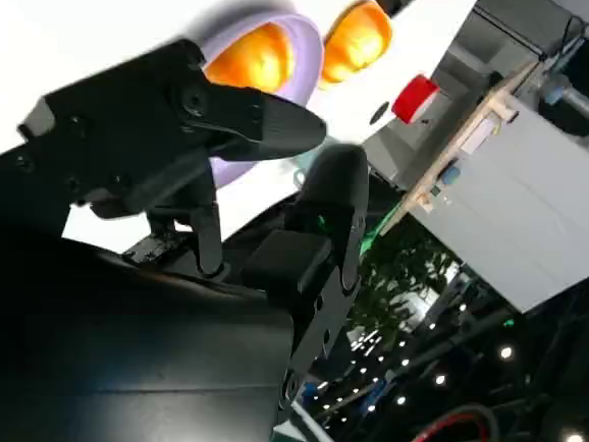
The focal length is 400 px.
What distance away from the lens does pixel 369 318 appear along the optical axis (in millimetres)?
4681

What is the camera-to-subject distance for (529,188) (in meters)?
2.259

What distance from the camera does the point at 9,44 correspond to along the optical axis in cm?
19.3

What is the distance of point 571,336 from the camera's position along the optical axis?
395.0 centimetres

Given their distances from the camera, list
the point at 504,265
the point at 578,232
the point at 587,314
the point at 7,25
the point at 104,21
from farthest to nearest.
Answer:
the point at 587,314 → the point at 504,265 → the point at 578,232 → the point at 104,21 → the point at 7,25

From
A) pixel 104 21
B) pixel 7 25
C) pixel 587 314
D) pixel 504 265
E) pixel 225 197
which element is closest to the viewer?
pixel 7 25

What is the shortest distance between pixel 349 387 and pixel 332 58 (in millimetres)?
5373

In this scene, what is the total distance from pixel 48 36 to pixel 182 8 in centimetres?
8.4

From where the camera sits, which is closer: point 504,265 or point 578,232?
point 578,232

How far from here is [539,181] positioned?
7.216ft

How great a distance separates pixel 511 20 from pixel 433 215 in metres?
1.279

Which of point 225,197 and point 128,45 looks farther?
point 225,197

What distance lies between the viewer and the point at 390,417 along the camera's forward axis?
5.130 meters

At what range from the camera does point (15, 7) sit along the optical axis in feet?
0.603

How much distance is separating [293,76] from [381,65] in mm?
248

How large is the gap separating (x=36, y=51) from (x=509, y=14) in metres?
2.621

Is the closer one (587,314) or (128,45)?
(128,45)

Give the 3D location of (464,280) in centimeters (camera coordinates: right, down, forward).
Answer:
(199.5, 70.3, 464.7)

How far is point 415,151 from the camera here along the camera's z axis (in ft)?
7.668

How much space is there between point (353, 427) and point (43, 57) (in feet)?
19.248

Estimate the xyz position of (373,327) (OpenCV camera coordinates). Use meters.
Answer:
(0.936, 1.265, 4.718)

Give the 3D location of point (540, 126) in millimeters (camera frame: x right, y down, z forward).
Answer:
(1277, -491, 2030)

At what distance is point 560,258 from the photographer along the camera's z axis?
2.404 m
